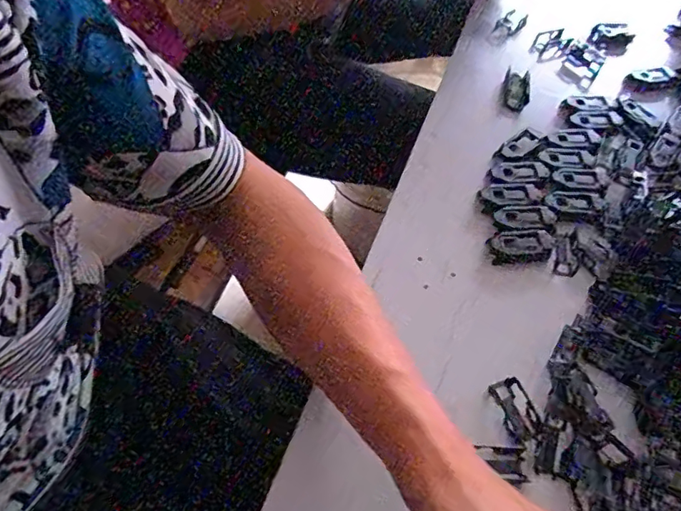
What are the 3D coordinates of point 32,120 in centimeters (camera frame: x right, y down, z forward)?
(-12.7, -5.7, 22.7)

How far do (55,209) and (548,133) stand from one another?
38.6 cm

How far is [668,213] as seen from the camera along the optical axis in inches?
15.80

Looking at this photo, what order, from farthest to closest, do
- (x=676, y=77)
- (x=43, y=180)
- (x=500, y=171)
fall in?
(x=676, y=77), (x=500, y=171), (x=43, y=180)

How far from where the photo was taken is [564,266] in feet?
1.261

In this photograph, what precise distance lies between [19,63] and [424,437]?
8.82 inches

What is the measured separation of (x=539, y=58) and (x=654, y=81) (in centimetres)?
12.0

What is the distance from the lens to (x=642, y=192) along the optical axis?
1.369ft

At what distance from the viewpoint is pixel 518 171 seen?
0.419 metres

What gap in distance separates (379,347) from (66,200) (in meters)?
0.166

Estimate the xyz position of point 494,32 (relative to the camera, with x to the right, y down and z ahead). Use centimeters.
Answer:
(17.1, -24.5, 55.2)

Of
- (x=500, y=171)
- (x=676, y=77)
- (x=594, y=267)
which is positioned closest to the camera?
(x=594, y=267)

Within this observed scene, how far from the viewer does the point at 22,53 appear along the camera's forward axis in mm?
208

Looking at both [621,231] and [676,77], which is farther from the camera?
[676,77]

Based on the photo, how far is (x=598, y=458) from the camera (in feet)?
1.007

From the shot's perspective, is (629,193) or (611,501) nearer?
(611,501)

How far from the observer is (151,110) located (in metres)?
0.257

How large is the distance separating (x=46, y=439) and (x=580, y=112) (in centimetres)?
50.5

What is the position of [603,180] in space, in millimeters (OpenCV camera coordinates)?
(229, -65, 432)

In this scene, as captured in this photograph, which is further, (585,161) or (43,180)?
(585,161)

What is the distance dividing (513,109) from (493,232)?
158 mm

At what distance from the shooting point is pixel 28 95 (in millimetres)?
219

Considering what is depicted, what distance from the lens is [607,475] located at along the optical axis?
303 millimetres
